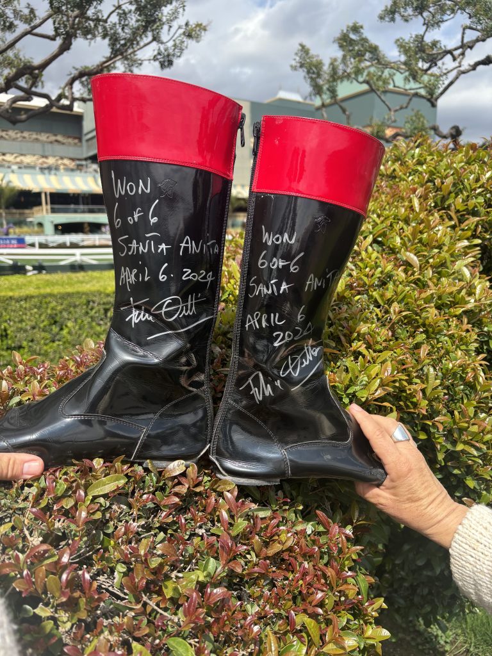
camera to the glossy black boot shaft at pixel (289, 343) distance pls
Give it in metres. 0.629 m
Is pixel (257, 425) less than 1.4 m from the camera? yes
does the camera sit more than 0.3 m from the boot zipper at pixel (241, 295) yes
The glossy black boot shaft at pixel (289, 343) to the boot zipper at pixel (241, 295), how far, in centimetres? 7.4 cm
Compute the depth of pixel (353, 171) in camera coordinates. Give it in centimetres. 59.3 cm
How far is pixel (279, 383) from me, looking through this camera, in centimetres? 63.4 cm
